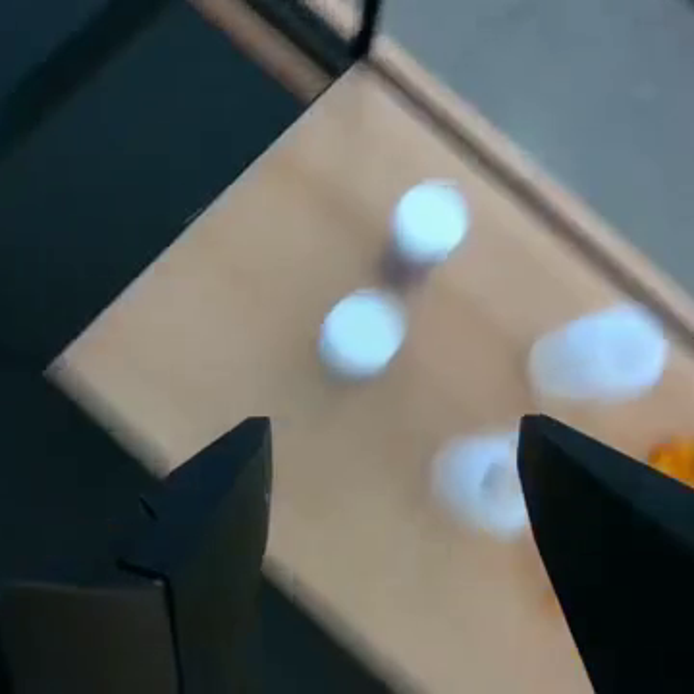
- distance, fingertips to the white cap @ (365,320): 109 millimetres
